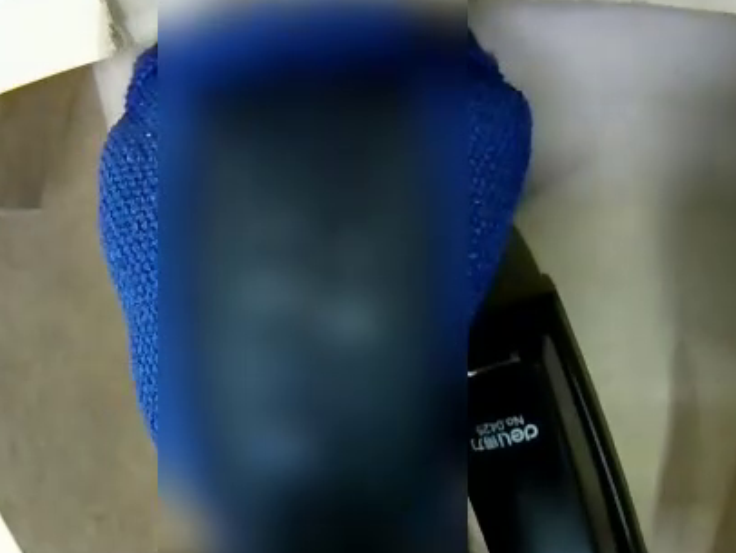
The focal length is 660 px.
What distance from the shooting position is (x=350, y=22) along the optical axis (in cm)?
7.7

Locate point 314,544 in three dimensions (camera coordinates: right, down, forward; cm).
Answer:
(-0.6, 3.1, 7.3)

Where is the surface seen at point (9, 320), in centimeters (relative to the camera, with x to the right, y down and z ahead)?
(-8.9, 1.0, 14.9)

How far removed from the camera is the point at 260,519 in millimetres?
73

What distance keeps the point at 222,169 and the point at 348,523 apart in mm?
44

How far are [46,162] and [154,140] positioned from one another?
10.0cm

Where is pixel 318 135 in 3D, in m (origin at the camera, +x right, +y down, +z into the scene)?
(-0.006, -0.016, 0.076)

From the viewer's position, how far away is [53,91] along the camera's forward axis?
0.160 metres

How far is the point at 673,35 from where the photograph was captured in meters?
0.132

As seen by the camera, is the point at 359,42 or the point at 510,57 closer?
the point at 359,42

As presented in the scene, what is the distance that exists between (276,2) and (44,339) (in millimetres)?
123

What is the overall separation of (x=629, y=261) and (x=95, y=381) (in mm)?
150

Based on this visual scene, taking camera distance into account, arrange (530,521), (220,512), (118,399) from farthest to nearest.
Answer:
(118,399)
(530,521)
(220,512)

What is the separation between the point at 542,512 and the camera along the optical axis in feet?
0.441

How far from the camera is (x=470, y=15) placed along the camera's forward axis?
5.63 inches

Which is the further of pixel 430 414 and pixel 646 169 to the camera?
pixel 646 169

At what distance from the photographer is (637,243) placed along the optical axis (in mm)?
154

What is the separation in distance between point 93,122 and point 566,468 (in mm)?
155

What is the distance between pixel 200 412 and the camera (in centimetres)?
7.3

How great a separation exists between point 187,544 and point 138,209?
0.043 metres

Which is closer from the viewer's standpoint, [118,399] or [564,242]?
[564,242]

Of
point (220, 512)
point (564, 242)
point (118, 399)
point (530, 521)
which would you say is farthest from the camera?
point (118, 399)

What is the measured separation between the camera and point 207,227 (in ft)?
0.245
